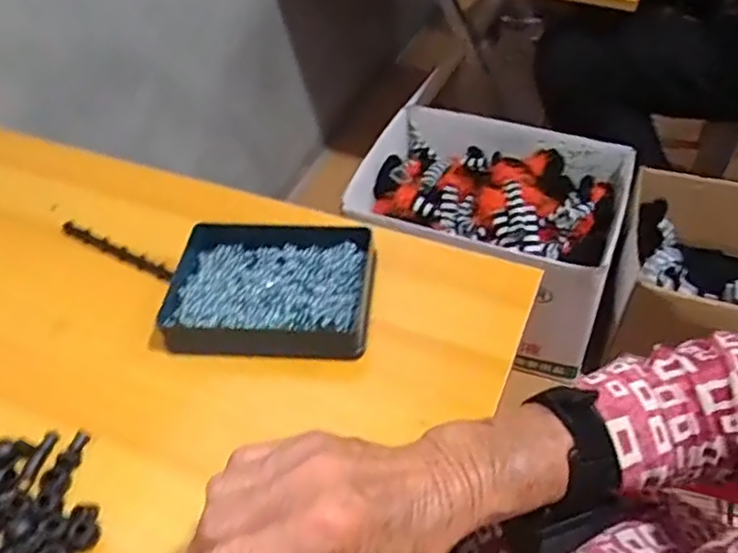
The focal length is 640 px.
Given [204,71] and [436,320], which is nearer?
[436,320]

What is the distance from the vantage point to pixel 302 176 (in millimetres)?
1388

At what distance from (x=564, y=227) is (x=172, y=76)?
2.099ft

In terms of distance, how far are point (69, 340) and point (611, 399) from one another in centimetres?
38.8

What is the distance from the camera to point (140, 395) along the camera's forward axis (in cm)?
45.8

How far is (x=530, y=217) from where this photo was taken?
0.908m

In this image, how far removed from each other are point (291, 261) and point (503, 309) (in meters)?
0.174

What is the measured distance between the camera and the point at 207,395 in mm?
454

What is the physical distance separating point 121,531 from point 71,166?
1.232ft

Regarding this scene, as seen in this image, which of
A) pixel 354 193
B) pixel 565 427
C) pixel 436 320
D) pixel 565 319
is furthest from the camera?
pixel 354 193

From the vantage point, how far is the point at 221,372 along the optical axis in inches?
18.17

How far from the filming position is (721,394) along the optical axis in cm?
33.6

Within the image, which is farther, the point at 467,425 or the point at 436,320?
the point at 436,320

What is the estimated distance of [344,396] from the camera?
447 mm

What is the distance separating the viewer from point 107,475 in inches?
16.40

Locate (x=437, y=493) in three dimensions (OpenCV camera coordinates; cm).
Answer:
(3.3, 10.2, 30.0)

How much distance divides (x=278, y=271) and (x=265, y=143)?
2.388 feet

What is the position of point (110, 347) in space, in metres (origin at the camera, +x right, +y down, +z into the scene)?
(-0.191, 0.053, 0.488)

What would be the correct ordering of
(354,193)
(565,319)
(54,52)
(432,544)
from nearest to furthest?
(432,544)
(54,52)
(565,319)
(354,193)

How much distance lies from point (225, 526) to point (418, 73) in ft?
4.939

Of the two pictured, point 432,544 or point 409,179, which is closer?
point 432,544

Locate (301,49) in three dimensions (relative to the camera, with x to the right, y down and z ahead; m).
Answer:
(-0.169, -0.572, 1.627)

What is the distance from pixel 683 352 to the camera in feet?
1.184
